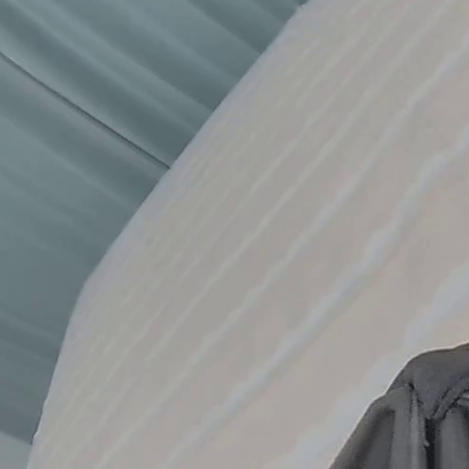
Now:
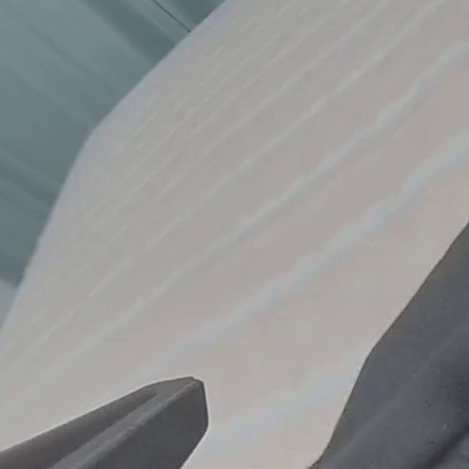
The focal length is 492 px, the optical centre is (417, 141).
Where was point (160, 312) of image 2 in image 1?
out of view
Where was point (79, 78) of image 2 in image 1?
[66, 229]
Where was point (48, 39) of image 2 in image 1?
[29, 193]
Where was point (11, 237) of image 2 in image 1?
[22, 395]
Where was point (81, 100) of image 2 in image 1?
[72, 251]
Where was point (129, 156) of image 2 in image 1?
[120, 312]
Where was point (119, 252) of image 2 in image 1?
[117, 424]
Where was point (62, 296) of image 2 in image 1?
out of view
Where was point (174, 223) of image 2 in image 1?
[167, 391]
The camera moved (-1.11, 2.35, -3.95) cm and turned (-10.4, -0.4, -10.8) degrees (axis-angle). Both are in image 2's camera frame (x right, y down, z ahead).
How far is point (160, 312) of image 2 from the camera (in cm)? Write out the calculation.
Match in image 1: out of view, so can't triangulate
Depth by eye ≈ 35.3 cm
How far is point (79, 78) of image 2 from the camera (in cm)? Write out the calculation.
Match in image 1: (66, 229)
Lens distortion: too large to triangulate
Depth by eye ≈ 136.2 cm
